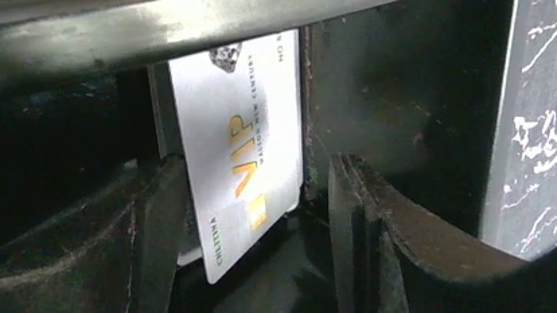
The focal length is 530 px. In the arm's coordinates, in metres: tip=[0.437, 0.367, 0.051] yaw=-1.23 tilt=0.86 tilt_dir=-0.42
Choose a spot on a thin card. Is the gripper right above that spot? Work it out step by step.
Thin card: pixel (236, 90)
Spot straight below the gripper: (226, 145)
Error right in the image ≈ 0.004 m
Error up in the image ≈ 0.017 m
Image right, in the arm's axes = (cos(yaw), sin(yaw)) = (cos(-1.23), sin(-1.23)) = (0.334, -0.942)
Image up, in the arm's axes = (-sin(yaw), cos(yaw)) = (0.942, 0.334)
Move = error right × image right + error up × image up = 0.004 × (0.334, -0.942) + 0.017 × (0.942, 0.334) = (0.017, 0.002) m
New position = tip + move = (0.437, 0.367) + (0.017, 0.002) = (0.454, 0.369) m
Length of the move = √(0.017² + 0.002²) = 0.017 m
Lined up (within 0.02 m)? 0.017 < 0.02, so yes
